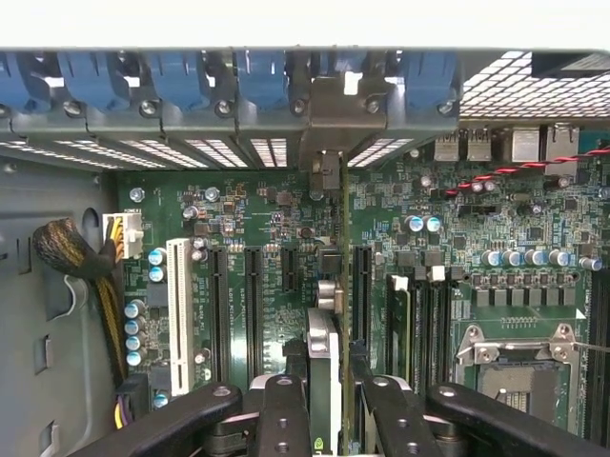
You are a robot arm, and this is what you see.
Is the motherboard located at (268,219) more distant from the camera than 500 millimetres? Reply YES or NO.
NO
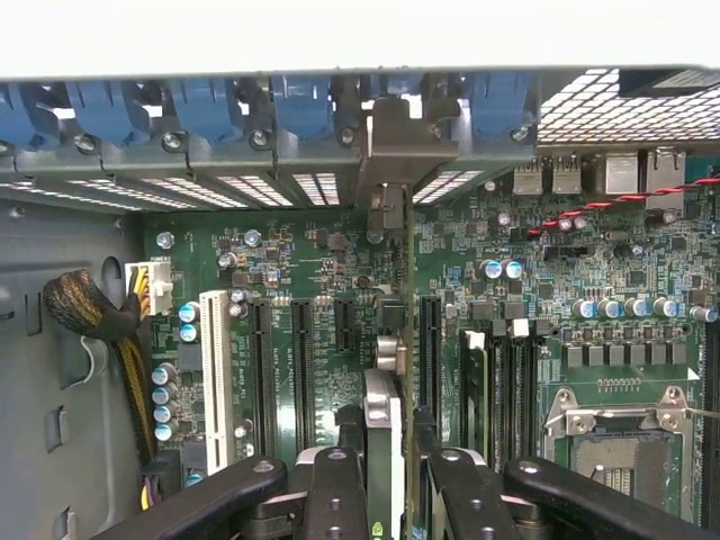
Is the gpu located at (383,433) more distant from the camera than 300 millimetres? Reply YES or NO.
NO
